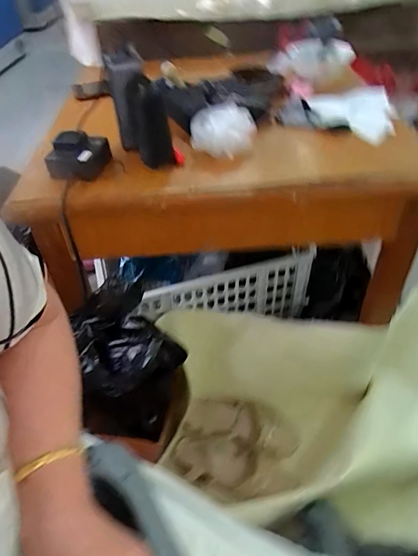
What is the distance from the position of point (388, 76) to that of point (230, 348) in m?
1.105

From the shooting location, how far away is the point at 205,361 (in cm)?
93.8

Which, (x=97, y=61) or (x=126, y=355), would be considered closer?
(x=126, y=355)

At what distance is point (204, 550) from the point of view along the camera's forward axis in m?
0.355

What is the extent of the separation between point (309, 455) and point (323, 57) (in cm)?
81.4

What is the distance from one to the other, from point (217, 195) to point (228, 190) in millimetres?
16

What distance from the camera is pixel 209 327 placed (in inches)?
36.78

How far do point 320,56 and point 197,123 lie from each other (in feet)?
1.242

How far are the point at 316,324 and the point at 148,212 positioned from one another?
0.455m

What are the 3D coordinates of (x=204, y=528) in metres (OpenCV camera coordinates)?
(-0.004, 0.237, 0.378)

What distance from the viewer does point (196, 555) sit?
347 mm

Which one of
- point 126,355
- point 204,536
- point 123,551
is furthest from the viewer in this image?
point 126,355

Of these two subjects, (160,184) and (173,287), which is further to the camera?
(173,287)

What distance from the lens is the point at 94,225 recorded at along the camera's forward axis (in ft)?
1.900

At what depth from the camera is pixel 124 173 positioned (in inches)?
22.79

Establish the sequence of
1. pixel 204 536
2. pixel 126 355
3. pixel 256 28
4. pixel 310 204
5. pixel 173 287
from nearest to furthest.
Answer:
pixel 204 536 < pixel 310 204 < pixel 126 355 < pixel 173 287 < pixel 256 28

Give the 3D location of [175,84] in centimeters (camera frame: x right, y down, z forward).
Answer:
(-5.8, -33.5, 69.1)

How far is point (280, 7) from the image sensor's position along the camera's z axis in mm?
1023

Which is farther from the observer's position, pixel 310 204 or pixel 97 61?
pixel 97 61

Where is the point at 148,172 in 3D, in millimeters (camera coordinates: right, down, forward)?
(-91, -158, 601)

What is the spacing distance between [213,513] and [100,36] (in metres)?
1.035

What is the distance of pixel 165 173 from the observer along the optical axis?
0.590 meters

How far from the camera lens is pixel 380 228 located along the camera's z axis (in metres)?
0.552
